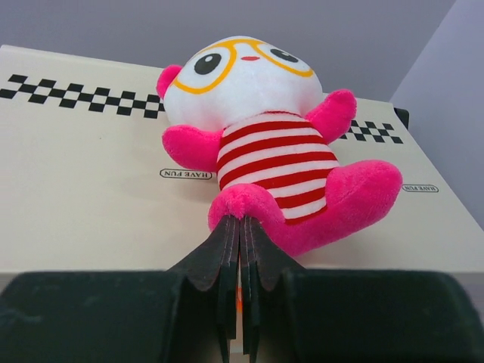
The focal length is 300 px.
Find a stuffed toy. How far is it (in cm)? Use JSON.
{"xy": [252, 120], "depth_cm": 18.2}
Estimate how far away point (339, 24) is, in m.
0.396
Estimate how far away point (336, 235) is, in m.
0.160
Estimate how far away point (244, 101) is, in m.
0.185
